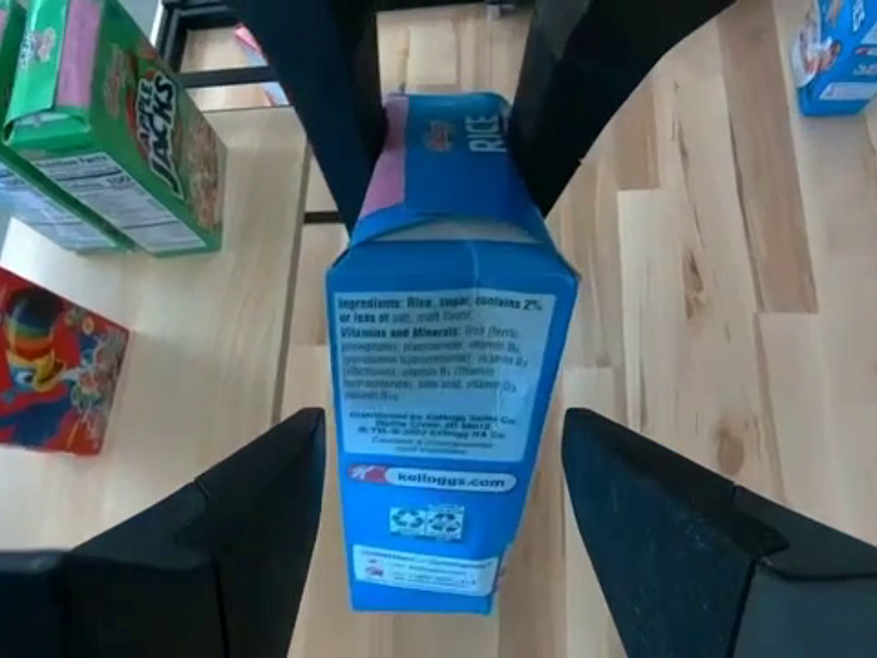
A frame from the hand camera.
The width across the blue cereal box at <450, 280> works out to four centimetres.
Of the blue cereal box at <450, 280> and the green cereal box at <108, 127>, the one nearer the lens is the blue cereal box.
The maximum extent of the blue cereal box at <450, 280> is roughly thirteen centimetres.
